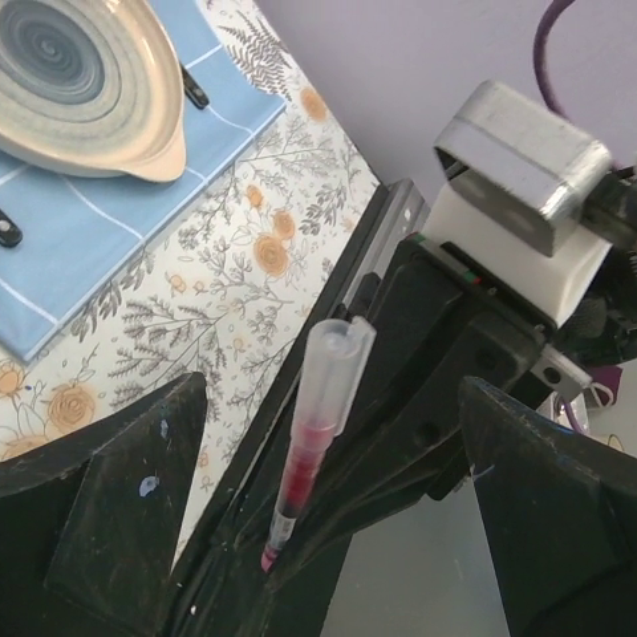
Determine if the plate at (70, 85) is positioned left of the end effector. Yes
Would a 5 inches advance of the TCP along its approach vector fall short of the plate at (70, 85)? Yes
